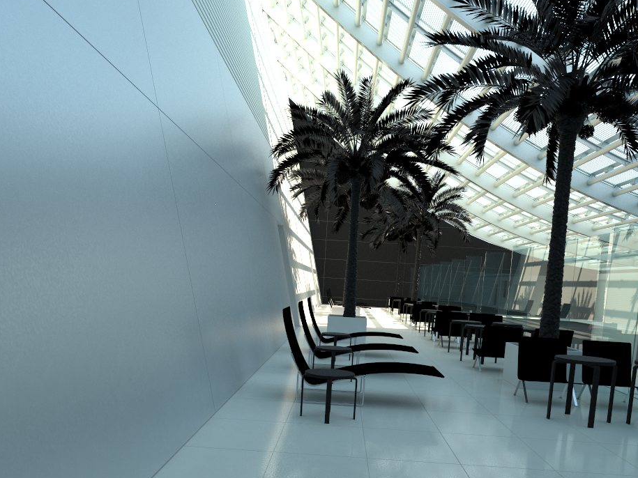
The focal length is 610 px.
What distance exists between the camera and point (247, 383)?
27.8ft

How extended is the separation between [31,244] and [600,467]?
192 inches

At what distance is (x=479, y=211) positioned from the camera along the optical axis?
33.8m

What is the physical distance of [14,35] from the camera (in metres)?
3.74

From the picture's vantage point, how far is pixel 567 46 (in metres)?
9.59

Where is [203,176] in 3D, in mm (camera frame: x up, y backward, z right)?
(811, -8464, -1541)

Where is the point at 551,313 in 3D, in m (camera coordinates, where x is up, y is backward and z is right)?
(-1.22, -9.92, 3.82)

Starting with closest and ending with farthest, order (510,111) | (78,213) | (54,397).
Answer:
(54,397), (78,213), (510,111)

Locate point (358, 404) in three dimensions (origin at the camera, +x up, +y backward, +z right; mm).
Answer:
(-2023, -7286, 493)

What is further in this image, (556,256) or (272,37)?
(272,37)

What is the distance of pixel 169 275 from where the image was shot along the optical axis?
5.81 m

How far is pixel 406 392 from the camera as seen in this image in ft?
27.8

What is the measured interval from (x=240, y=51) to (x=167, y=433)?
13.1 metres

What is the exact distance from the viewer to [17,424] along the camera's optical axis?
9.05 ft

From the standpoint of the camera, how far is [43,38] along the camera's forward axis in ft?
13.6

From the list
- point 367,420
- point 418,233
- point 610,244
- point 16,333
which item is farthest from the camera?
point 418,233

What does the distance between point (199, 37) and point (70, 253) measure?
7222 mm

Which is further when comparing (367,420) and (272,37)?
(272,37)

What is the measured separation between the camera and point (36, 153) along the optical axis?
3.66 m

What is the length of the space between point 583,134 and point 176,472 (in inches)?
355

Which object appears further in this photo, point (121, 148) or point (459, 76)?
point (459, 76)

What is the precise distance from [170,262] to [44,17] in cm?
237

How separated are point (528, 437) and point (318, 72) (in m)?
27.5
